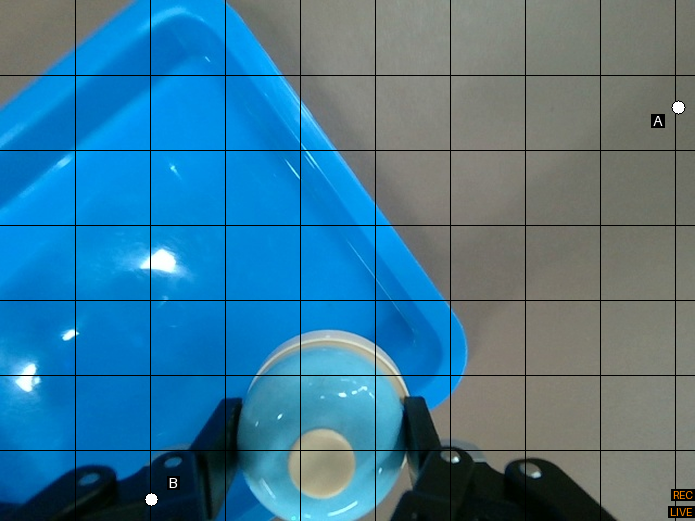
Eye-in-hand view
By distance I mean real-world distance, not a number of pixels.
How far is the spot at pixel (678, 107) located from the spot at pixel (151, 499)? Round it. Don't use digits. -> Thirty-two centimetres
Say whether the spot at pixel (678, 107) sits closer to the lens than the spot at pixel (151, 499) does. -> No
